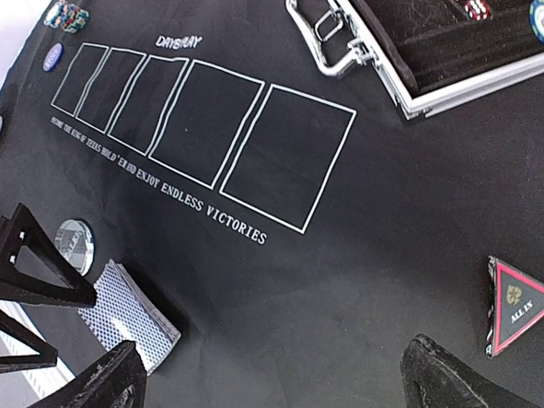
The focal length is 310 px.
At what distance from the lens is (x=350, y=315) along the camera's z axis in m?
0.20

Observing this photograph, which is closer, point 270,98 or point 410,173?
point 410,173

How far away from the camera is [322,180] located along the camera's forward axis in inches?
8.41

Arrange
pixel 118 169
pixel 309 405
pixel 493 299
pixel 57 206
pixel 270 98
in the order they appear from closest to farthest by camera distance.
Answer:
pixel 493 299 < pixel 309 405 < pixel 270 98 < pixel 118 169 < pixel 57 206

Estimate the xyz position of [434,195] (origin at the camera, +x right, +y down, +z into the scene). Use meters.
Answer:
(0.108, -0.005, 0.189)

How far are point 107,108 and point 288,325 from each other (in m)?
0.28

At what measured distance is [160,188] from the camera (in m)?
0.25

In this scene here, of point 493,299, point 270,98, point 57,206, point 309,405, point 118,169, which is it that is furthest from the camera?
point 57,206

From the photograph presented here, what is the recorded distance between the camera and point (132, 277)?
0.825 ft

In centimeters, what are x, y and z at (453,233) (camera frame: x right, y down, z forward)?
(11.9, 2.0, 18.2)

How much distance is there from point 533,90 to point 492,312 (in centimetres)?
16.6

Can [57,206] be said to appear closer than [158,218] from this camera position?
No

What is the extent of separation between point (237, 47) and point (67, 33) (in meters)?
0.33

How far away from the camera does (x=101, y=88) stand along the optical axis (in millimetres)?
302

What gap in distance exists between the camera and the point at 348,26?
0.688 ft

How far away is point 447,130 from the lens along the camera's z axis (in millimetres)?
191

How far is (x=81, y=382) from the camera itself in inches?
2.48

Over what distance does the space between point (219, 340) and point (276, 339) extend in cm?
4.5

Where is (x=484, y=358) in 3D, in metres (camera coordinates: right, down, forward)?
(0.144, 0.106, 0.162)

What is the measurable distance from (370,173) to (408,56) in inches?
3.47

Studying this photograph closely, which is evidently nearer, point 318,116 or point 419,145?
point 419,145

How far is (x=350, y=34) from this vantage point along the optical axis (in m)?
0.22

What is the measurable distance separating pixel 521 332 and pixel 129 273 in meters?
0.31
